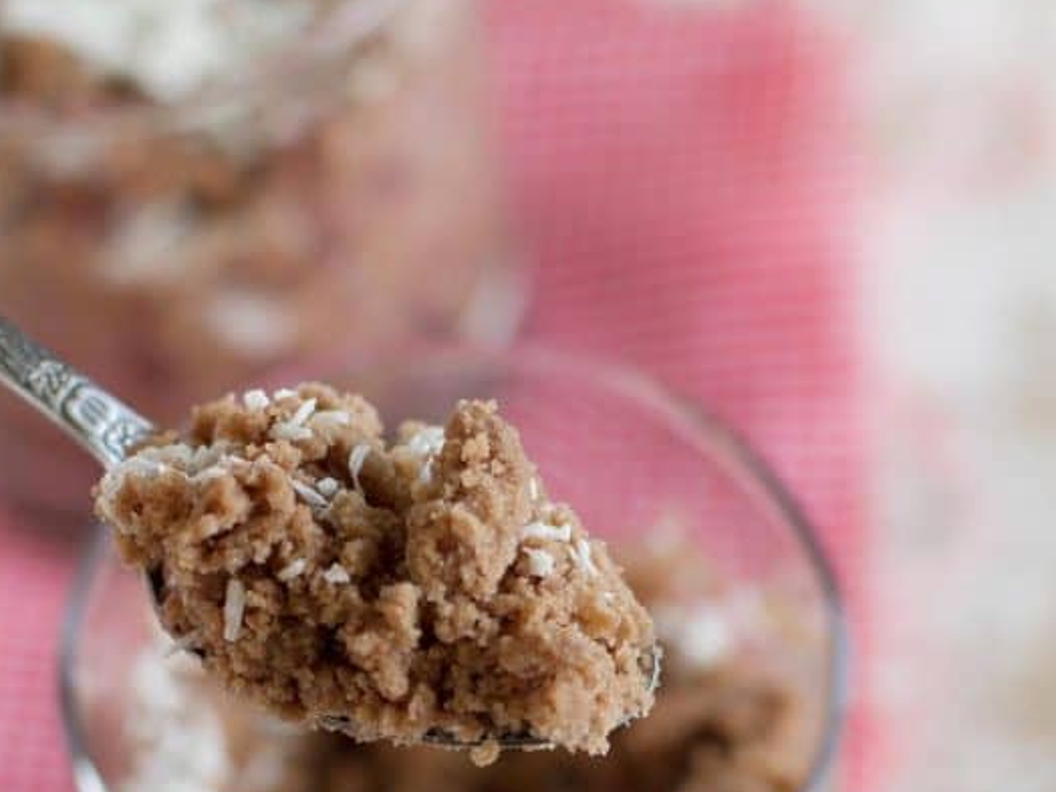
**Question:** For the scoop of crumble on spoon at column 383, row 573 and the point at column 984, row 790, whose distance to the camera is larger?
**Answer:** the point at column 984, row 790

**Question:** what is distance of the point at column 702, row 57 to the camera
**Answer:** roughly 0.501 m

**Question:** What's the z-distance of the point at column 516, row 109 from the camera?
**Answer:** roughly 0.508 m

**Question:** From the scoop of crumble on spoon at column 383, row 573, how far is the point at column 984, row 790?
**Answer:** roughly 0.146 m

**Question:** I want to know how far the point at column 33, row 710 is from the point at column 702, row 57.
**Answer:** roughly 0.122 m

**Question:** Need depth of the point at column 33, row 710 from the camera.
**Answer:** roughly 0.463 m

